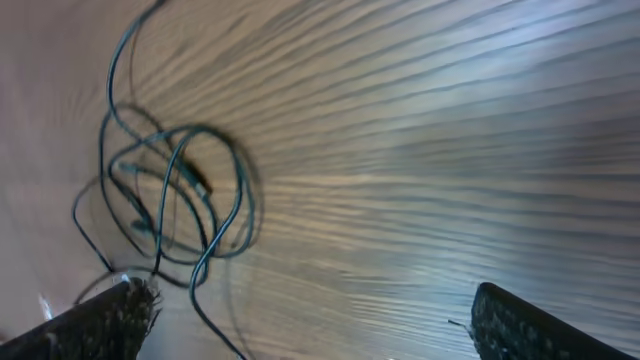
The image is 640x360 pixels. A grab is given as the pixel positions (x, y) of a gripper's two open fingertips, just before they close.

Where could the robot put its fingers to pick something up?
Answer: [[204, 240], [221, 260]]

